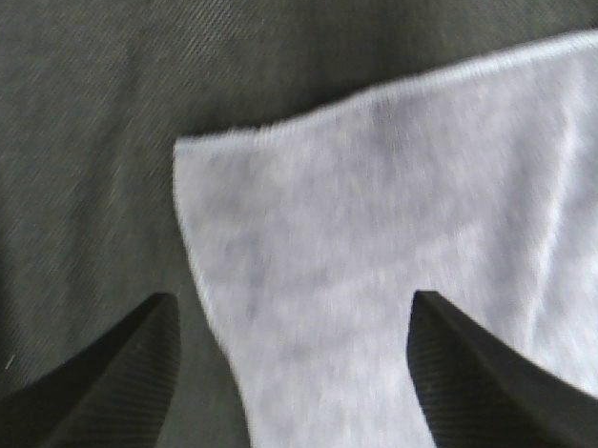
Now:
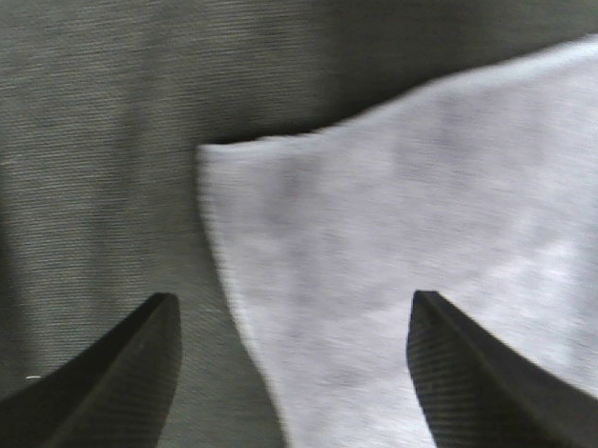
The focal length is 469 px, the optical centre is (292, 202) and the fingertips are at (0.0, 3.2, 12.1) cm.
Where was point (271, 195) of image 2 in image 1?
[233, 185]
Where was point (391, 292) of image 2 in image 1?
[333, 272]
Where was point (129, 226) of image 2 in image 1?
[107, 217]
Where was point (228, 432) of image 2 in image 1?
[192, 410]
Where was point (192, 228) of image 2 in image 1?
[165, 216]
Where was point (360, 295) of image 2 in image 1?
[307, 276]
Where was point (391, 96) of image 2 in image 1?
[334, 99]
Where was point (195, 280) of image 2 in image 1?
[165, 265]
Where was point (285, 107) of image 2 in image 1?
[247, 106]
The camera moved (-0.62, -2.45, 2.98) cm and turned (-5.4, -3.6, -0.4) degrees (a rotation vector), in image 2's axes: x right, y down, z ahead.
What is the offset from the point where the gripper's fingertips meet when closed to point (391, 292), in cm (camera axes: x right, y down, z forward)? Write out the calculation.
Match in image 1: (333, 272)
Lens distortion: small
Without the rotation = (333, 272) rotated by (5.4, 3.6, 0.4) degrees = (362, 228)
Parallax in y = 228 - 292 = -64 px
Pixels from centre = 228 - 202 = 26 px
Depth = (focal length * move down - pixels from centre * move ahead) / parallax = (469 * (-2.45) - 26 * 2.98) / (-64) = (-1149.05 - 77.48) / (-64) = -1226.53 / (-64) = 19.2 cm
Right of the camera = (x - centre x) * depth / focal length = (391 - 292) * 19.2 / 469 = 4.1 cm
Down from the camera = (y - centre y) * depth / focal length = (292 - 202) * 19.2 / 469 = 3.7 cm
Offset = (right, down, depth) - fingertips = (4.1, 3.7, 19.2) - (0.0, 3.2, 12.1) = (4.1, 0.5, 7.1) cm
Between the fingers? no
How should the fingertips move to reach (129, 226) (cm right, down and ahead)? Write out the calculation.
Match in image 1: (107, 217)
Lens distortion: small
Without the rotation = (107, 217) rotated by (5.4, 3.6, 0.4) degrees = (140, 172)
Parallax in y = 172 - 226 = -54 px
Pixels from centre = 172 - 202 = -30 px
Depth = (focal length * move down - pixels from centre * move ahead) / parallax = (469 * (-2.45) - (-30) * 2.98) / (-54) = (-1149.05 - (-89.4)) / (-54) = -1059.65 / (-54) = 19.6 cm
Right of the camera = (x - centre x) * depth / focal length = (129 - 292) * 19.6 / 469 = -6.8 cm
Down from the camera = (y - centre y) * depth / focal length = (226 - 202) * 19.6 / 469 = 1.0 cm
Offset = (right, down, depth) - fingertips = (-6.8, 1.0, 19.6) - (0.0, 3.2, 12.1) = (-6.8, -2.2, 7.5) cm
Between the fingers? no
